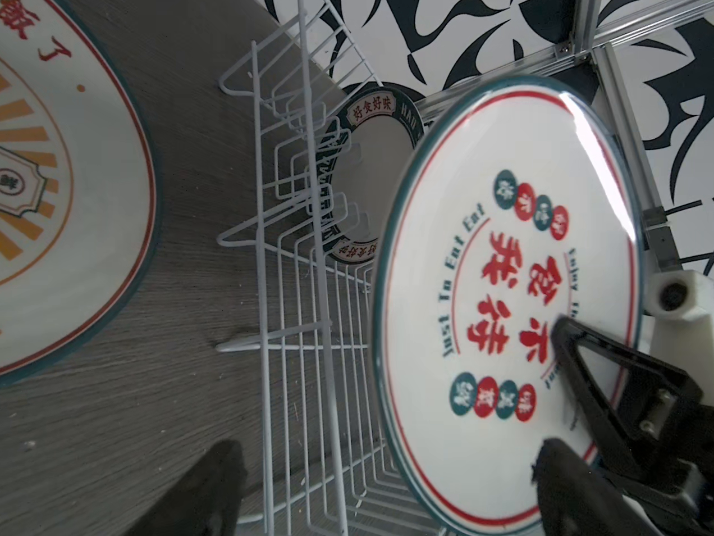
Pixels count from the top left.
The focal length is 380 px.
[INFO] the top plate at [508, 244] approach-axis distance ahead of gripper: 0.107 meters
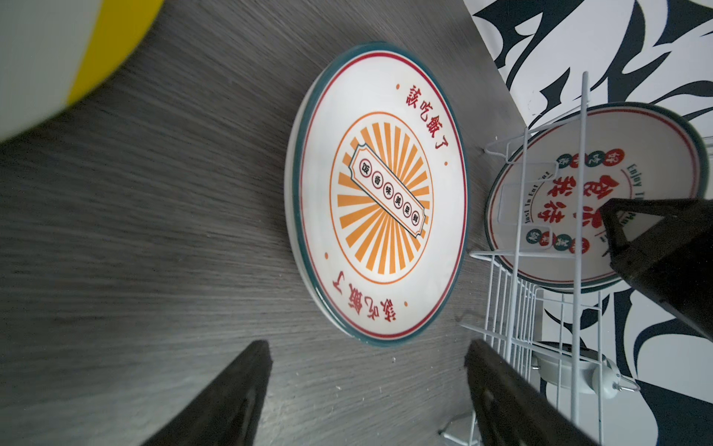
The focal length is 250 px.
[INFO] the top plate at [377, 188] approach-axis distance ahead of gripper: 0.115 meters
